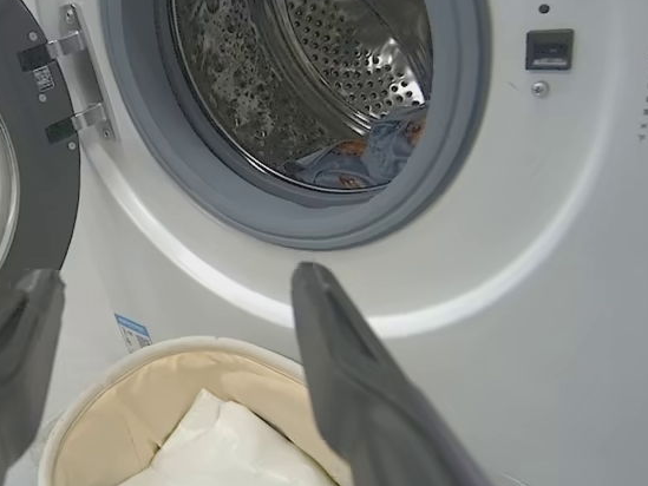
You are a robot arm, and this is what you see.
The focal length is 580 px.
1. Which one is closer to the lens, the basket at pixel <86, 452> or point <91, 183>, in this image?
the basket at pixel <86, 452>
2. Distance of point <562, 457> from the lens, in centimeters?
49.6 cm
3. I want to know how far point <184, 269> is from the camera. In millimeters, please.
621 mm
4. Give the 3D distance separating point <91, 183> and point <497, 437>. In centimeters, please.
46.9 cm
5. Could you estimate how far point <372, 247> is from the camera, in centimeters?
50.5 cm
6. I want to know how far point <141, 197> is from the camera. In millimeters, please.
620 mm
